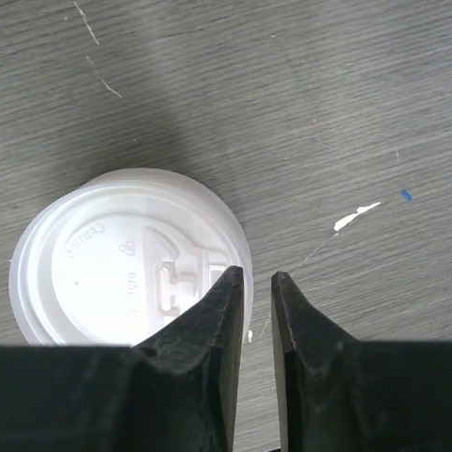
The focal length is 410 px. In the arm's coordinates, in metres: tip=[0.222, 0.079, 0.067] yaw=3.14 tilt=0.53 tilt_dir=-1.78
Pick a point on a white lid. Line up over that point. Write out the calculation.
White lid: at (126, 250)
Spot straight below the gripper: (243, 225)
Offset right in the picture ≈ -0.047 m
Offset up in the picture ≈ 0.010 m (measured parallel to the ground, though from here the point appears below the landing spot)
Picture right, in the arm's axes = (cos(yaw), sin(yaw)) = (cos(3.14), sin(3.14)) = (-1.000, 0.002)
Picture up, in the arm's axes = (-sin(yaw), cos(yaw)) = (-0.002, -1.000)
Move = offset right × picture right + offset up × picture up = -0.047 × (-1.000, 0.002) + 0.010 × (-0.002, -1.000) = (0.047, -0.010) m
Goal = tip + move = (0.222, 0.079) + (0.047, -0.010) = (0.269, 0.069) m
Distance to move = √(0.047² + (-0.010)²) = 0.048 m
Lined up before moving (within 0.02 m)? 0.048 ≥ 0.02, so no
